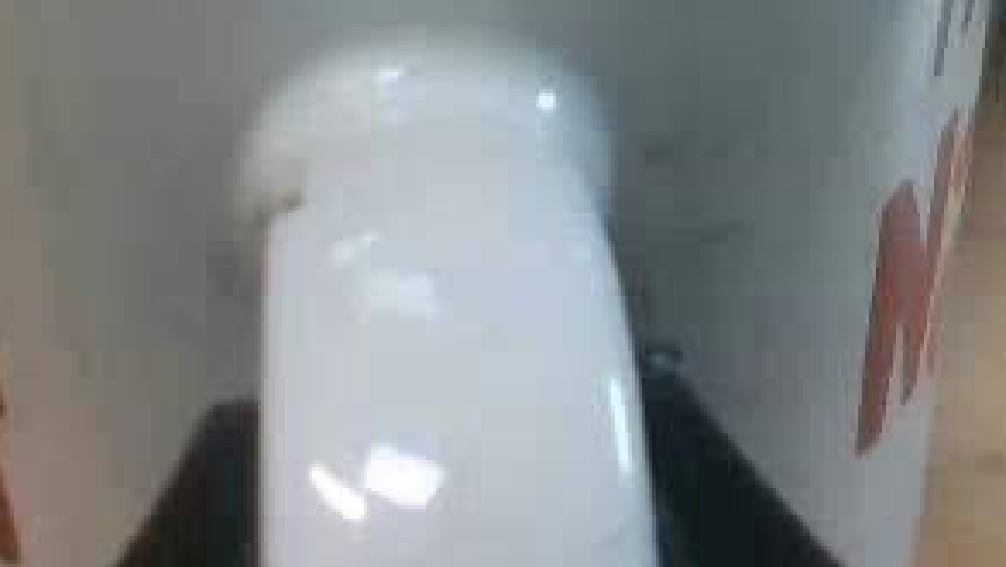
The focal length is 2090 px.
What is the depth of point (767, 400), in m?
0.141
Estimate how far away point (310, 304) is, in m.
0.093
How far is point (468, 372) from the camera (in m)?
0.088
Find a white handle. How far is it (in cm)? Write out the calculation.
Location: (458, 499)
Endpoints: (262, 453), (639, 438)
Size in the image = √((639 − 262)² + (453 − 438)²) = 377 px
Real size ≈ 1.6 cm
Distance from the camera = focal length × real size / size in the image = 2090 × 1.6 / 377 = 8.9 cm
